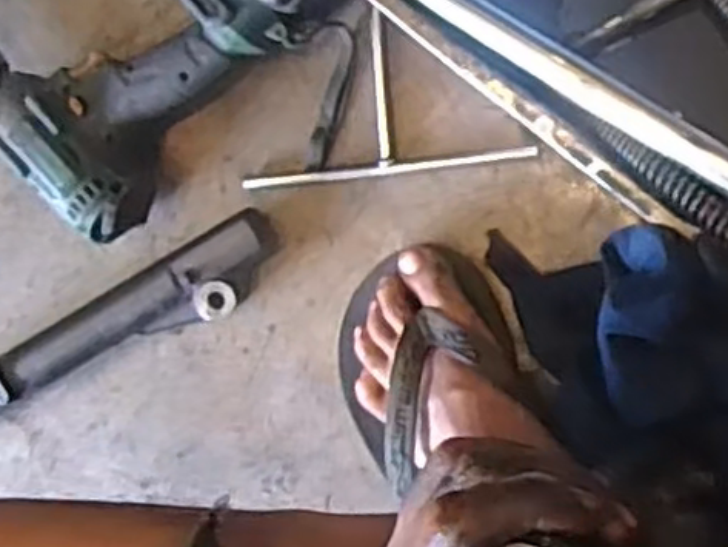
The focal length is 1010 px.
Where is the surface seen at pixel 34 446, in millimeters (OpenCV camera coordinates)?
(-235, 122, 765)

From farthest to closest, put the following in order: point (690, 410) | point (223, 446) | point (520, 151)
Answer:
point (223, 446), point (520, 151), point (690, 410)

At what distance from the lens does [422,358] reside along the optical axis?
0.62 meters

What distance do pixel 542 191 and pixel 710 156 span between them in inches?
4.69

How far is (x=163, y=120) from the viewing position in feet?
2.27

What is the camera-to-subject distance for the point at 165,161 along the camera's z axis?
71.0 cm

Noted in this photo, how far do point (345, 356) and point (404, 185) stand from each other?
0.12m

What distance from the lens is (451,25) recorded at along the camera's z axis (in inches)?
24.01

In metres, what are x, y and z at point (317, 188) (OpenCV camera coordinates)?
(-0.031, -0.058, 0.687)

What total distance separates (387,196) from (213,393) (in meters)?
0.19

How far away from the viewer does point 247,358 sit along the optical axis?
712 mm

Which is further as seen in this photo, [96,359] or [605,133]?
[96,359]

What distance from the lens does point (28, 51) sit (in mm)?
724

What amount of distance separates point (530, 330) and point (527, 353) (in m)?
0.01

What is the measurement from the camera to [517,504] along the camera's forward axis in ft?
0.91

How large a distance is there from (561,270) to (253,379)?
0.738 feet

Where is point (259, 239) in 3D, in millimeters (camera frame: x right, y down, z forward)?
(-69, -23, 682)

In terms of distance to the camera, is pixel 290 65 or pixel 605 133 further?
pixel 290 65

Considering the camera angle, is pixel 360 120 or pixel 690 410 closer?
pixel 690 410

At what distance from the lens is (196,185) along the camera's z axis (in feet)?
2.34

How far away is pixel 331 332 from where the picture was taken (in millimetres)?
688

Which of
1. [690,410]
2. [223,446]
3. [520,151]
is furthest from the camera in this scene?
[223,446]

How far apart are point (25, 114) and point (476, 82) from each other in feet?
0.97
